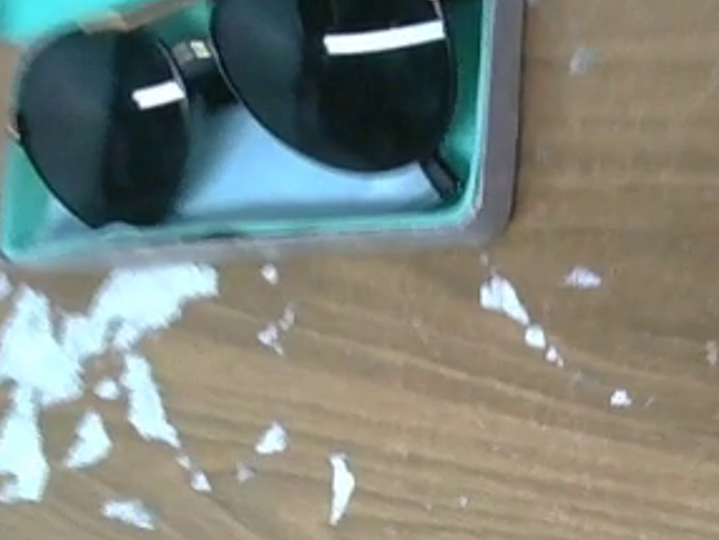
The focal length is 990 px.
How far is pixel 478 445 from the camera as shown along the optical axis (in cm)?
21.0

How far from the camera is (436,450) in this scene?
0.216 metres

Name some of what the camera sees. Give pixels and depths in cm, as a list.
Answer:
- open grey case [496, 164]: 20.8 cm

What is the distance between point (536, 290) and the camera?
0.208 meters

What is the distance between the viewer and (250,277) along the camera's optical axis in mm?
259

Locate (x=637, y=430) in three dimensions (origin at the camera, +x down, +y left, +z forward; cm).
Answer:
(3.2, -5.5, 18.9)

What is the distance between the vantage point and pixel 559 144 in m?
0.212

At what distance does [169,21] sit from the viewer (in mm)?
251

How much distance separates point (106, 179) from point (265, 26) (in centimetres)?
7.1

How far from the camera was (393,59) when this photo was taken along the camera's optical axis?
0.216 meters

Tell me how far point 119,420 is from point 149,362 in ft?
0.060

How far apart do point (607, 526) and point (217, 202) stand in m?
0.133

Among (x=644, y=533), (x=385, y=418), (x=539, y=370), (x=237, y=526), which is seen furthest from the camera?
(x=237, y=526)

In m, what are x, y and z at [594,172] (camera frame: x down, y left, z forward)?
(-0.021, -0.050, 0.206)

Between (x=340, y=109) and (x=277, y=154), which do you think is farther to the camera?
(x=277, y=154)

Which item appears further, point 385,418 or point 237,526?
point 237,526

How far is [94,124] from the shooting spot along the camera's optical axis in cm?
26.9

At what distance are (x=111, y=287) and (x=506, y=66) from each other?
136mm
